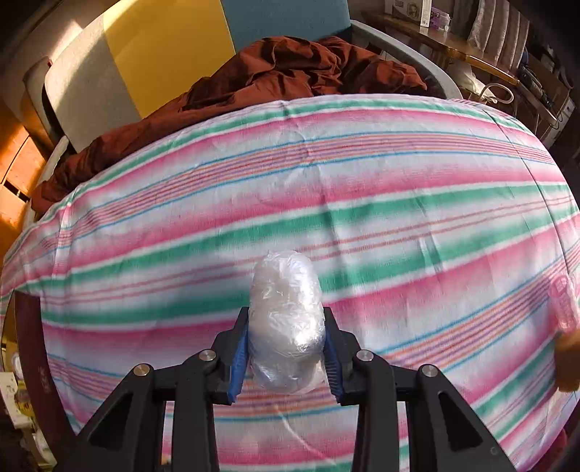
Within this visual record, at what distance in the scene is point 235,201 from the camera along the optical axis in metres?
0.173

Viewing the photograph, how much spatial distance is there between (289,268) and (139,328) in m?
0.137

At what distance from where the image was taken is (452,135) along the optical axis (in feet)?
0.582

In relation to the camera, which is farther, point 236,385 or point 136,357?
point 136,357

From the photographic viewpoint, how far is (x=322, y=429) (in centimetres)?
11.0

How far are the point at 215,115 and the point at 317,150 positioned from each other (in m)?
0.145

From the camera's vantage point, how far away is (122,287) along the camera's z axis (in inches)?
6.26

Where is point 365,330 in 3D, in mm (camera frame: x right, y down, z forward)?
(51, 49, 130)

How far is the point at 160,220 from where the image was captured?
0.579 feet

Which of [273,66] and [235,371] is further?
[273,66]

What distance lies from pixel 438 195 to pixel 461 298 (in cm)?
8.8

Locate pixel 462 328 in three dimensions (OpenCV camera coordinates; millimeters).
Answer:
(130, 54, 118)

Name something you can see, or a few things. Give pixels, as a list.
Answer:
- sponge [569,367]

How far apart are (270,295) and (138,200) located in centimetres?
18.4

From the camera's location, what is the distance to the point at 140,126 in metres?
0.220

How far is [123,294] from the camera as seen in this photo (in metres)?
0.156

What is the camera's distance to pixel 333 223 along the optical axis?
0.157 meters

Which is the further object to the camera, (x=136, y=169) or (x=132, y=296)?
(x=136, y=169)
